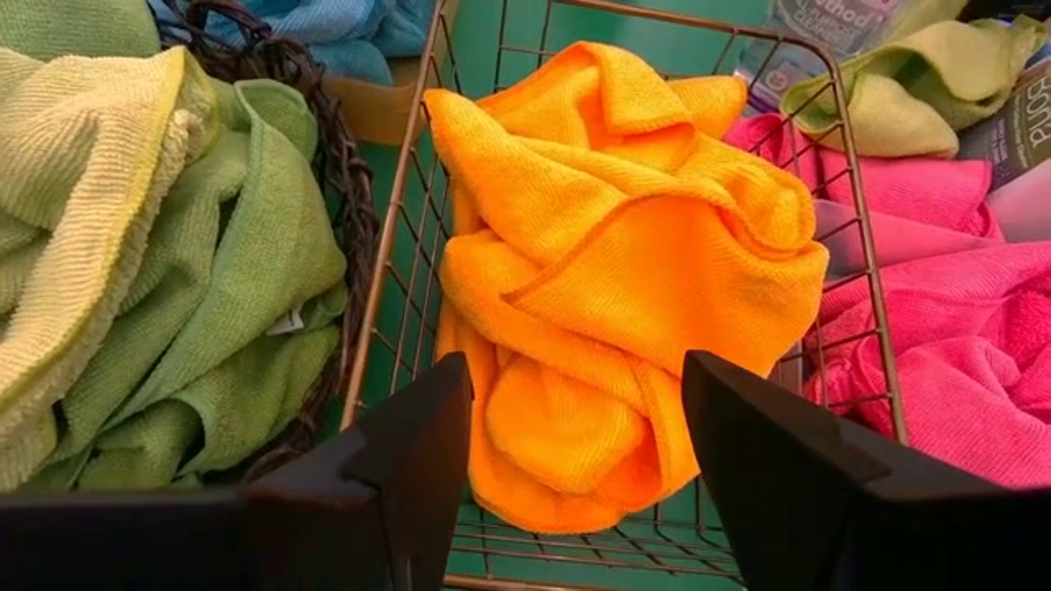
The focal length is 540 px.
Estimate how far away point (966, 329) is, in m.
0.307
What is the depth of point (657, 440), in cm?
23.6
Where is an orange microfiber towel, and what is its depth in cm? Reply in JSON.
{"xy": [636, 255], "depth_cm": 21.9}
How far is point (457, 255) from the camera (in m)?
0.259
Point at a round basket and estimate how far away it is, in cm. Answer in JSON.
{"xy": [271, 58], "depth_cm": 27.5}
